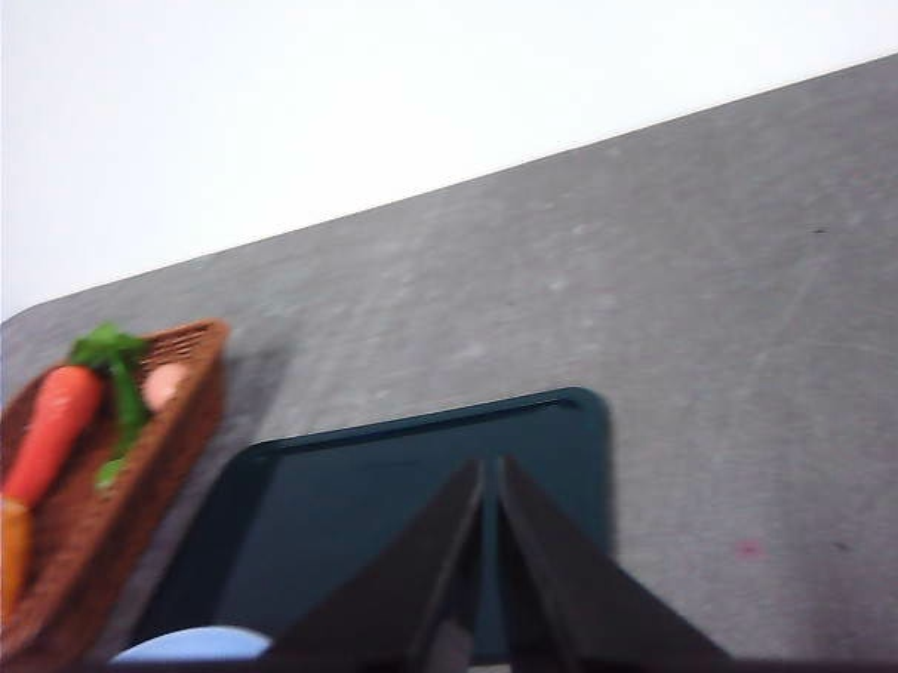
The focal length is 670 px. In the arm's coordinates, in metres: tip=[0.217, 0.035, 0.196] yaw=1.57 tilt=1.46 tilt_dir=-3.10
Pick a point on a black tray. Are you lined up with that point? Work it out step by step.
Black tray: at (301, 510)
Where the gripper would land, going straight down: below the image
Gap right in the image ≈ -0.185 m
Gap up in the image ≈ 0.210 m
Image right, in the arm's axes = (cos(yaw), sin(yaw)) = (cos(1.57), sin(1.57)) = (0.001, 1.000)
Image up, in the arm's axes = (-sin(yaw), cos(yaw)) = (-1.000, 0.001)
Move = gap right * image right + gap up * image up = -0.185 * (0.001, 1.000) + 0.210 * (-1.000, 0.001) = (-0.210, -0.185) m
Target = tip + move = (0.217, 0.035) + (-0.210, -0.185) = (0.007, -0.150) m
Length of the move = sqrt((-0.210)^2 + (-0.185)^2) = 0.280 m
Lined up (within 0.02 m)? 0.280 >= 0.02, so no
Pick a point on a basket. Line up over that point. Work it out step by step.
Basket: at (91, 535)
Where the gripper would land, going straight down: below the image
Gap right in the image ≈ -0.273 m
Gap up in the image ≈ 0.171 m
Image right, in the arm's axes = (cos(yaw), sin(yaw)) = (cos(1.57), sin(1.57)) = (0.001, 1.000)
Image up, in the arm's axes = (-sin(yaw), cos(yaw)) = (-1.000, 0.001)
Move = gap right * image right + gap up * image up = -0.273 * (0.001, 1.000) + 0.171 * (-1.000, 0.001) = (-0.171, -0.273) m
Target = tip + move = (0.217, 0.035) + (-0.171, -0.273) = (0.046, -0.238) m
Length of the move = sqrt((-0.171)^2 + (-0.273)^2) = 0.322 m
Already lined up (within 0.02 m)? 0.322 >= 0.02, so no
